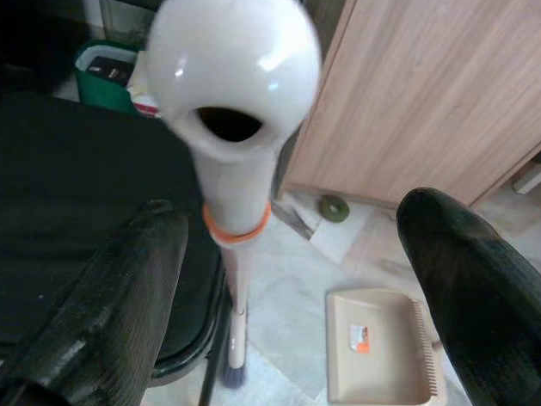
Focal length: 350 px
Query: Is the spot at pixel (152, 288) more remote from the camera than the spot at pixel (400, 152)? Return a boolean.
Result: False
Query: What's the distance from my viewpoint to the spot at pixel (125, 241), in centimeters? Roughly is fine. Use a full sentence.
Result: The camera sees the spot at pixel (125, 241) at a depth of 7 cm.
Query: In this picture, how far from the camera is the spot at pixel (425, 160), in centimeters? Roughly is fine. Use a full sentence.
Result: Relative to the camera, the spot at pixel (425, 160) sits at a depth of 89 cm.
